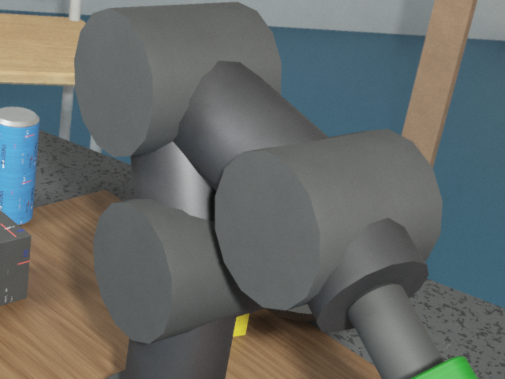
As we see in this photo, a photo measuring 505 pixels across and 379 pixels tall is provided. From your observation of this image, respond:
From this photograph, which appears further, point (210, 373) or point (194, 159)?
point (210, 373)

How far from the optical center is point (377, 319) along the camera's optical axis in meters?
0.62

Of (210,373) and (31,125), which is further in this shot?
(31,125)

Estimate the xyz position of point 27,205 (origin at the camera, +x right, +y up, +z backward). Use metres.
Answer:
(-0.264, -0.019, -1.139)

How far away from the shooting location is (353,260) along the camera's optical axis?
62.0cm

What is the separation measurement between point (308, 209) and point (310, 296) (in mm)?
60

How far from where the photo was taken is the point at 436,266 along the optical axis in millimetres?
2578

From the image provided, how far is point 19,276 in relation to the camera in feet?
3.27

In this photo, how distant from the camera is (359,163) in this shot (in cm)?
64.9

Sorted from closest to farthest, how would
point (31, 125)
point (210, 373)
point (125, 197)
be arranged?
1. point (210, 373)
2. point (31, 125)
3. point (125, 197)

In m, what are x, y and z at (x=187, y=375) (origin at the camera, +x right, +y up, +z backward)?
(-0.051, -0.147, -0.767)

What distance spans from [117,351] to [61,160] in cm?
44.0

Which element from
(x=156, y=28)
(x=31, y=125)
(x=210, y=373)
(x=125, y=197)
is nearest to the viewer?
(x=156, y=28)

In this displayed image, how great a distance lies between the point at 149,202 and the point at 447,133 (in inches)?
114.63

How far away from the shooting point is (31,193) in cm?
113.7

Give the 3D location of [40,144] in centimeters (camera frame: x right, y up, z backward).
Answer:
(-29.8, 6.4, -136.5)

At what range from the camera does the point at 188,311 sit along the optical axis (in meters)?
0.71

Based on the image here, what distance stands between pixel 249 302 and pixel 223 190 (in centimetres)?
11.8

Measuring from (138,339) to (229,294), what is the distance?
7.8cm

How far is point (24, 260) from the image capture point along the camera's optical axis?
3.249ft

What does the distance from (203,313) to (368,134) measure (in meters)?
0.18

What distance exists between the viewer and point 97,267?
76.9 cm

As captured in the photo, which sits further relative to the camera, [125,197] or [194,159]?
[125,197]
